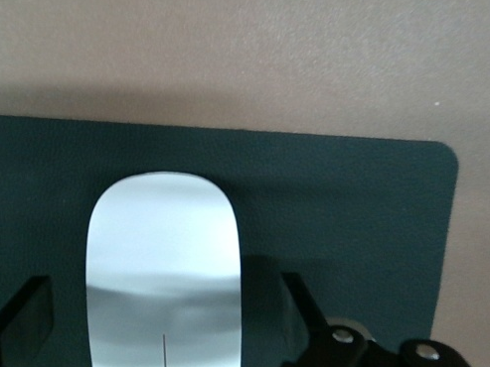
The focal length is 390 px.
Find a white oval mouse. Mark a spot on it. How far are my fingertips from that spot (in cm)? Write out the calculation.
Where the fingertips would meet: pixel (167, 281), depth: about 16.4 cm
White oval mouse: pixel (163, 260), depth: about 14.8 cm
Forward = object depth - fingertip depth = 14.8 - 16.4 = -1.6 cm
Right of the fingertips: about -0.1 cm
Down from the fingertips: about -1.4 cm
Distance = sqrt(forward^2 + right^2 + down^2) = sqrt((-1.6)^2 + (-0.1)^2 + (-1.4)^2) = 2.1 cm
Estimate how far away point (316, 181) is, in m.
0.156
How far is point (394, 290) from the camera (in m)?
0.164
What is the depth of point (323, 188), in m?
0.157
